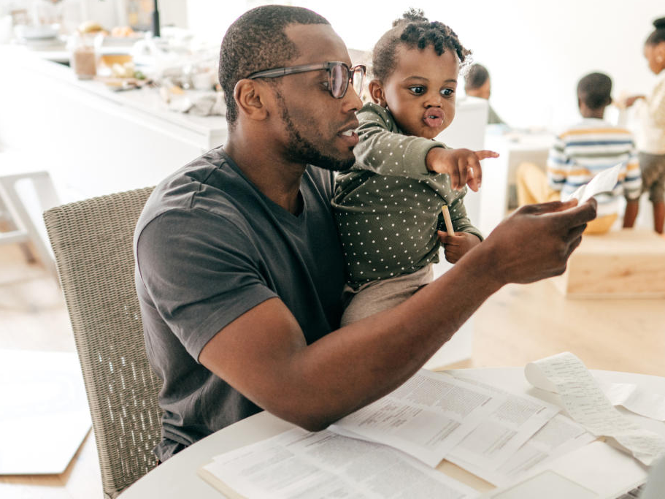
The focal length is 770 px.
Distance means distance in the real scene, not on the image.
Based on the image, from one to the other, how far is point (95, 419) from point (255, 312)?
52 cm

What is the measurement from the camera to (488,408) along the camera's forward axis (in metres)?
1.12

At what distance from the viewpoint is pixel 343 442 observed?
3.38 ft

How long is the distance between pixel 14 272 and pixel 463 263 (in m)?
3.16

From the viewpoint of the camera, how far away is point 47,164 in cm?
363

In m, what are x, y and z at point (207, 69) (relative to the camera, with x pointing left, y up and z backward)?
(0.46, 0.67, -2.87)

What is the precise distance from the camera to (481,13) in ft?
19.6

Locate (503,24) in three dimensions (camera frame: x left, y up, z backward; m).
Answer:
(-1.28, 1.68, -5.77)

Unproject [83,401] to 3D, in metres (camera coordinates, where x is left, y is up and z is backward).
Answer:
(0.82, -0.50, -2.56)

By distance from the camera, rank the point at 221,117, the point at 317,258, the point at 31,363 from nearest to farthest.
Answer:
the point at 317,258 → the point at 221,117 → the point at 31,363

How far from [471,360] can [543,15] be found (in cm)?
339

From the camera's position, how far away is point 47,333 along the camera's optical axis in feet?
10.0

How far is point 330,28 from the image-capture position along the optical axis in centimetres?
122

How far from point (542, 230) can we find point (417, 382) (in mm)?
359

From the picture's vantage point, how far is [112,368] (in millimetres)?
1380

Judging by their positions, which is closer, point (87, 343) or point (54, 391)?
point (87, 343)

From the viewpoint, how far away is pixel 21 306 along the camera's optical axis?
330 centimetres

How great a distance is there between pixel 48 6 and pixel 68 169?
1.50 meters

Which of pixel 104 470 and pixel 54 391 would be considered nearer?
pixel 104 470

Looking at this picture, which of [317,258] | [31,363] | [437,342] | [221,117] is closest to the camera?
[437,342]

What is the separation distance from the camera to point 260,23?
3.87 feet

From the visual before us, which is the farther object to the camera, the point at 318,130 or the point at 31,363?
the point at 31,363

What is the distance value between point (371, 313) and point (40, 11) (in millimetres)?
3636
